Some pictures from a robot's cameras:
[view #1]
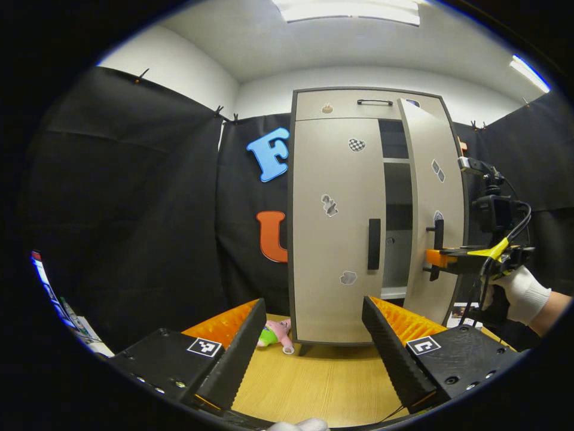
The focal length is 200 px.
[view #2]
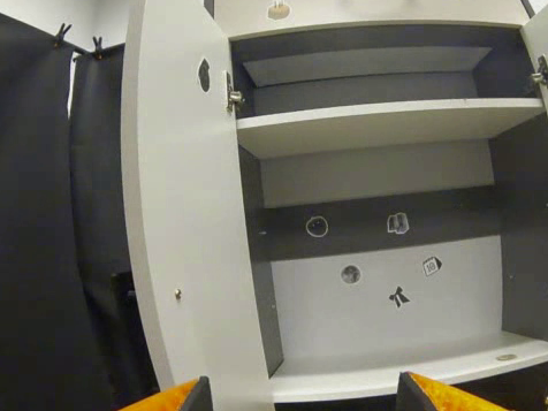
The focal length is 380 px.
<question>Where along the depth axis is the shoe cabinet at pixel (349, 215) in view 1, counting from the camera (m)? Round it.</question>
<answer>That's 0.47m.</answer>
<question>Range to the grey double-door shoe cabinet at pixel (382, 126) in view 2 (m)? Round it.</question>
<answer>Maybe 0.24m.</answer>
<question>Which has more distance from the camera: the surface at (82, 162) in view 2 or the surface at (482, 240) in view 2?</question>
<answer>The surface at (82, 162) in view 2, it's more distant.</answer>
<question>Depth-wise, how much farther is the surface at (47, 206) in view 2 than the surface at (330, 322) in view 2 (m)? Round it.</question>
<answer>0.12m.</answer>
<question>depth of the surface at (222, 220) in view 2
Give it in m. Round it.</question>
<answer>0.19m or so.</answer>
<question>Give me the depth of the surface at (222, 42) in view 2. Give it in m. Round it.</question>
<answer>Depth: 0.22m.</answer>
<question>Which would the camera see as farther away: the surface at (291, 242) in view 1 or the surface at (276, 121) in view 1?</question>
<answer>It would be the surface at (276, 121) in view 1.</answer>
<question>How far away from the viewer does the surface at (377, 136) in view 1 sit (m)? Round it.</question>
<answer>0.45m, roughly.</answer>
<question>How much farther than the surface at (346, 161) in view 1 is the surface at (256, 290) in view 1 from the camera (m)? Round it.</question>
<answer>Around 0.60m deeper.</answer>
